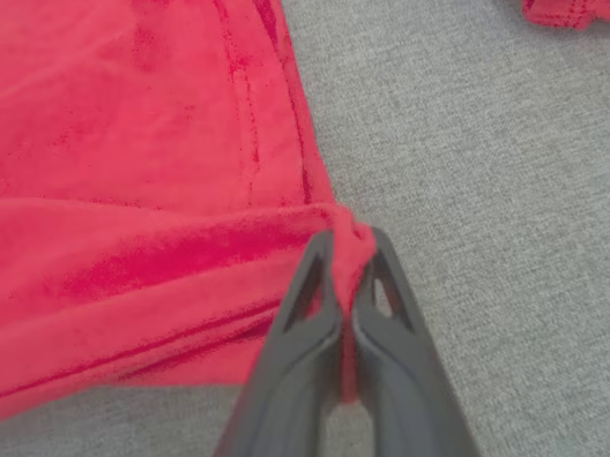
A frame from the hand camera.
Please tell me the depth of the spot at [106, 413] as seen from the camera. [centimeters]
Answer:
Roughly 15.4cm.
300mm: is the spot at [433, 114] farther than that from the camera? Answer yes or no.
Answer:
No.
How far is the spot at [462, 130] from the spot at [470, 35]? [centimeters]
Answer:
Roughly 3.9cm.
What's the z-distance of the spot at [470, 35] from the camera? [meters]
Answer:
Roughly 0.189m.
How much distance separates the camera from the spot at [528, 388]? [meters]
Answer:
Roughly 0.142m.
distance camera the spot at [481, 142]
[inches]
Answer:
Roughly 6.7in.
